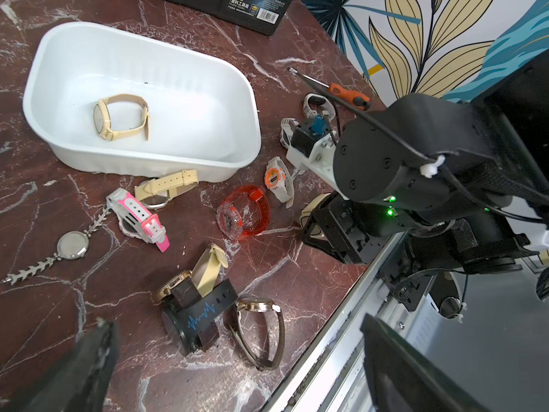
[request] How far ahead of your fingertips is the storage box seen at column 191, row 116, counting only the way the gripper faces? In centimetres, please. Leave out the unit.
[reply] 31.6
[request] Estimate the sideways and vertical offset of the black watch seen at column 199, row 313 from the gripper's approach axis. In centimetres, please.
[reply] left by 3.5, then down by 10.4
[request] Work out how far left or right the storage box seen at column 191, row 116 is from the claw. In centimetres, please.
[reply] left by 7.0
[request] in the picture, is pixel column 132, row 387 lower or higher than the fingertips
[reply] lower
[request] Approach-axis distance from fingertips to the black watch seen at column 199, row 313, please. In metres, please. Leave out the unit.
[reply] 0.087
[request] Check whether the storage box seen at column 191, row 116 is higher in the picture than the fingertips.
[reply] yes
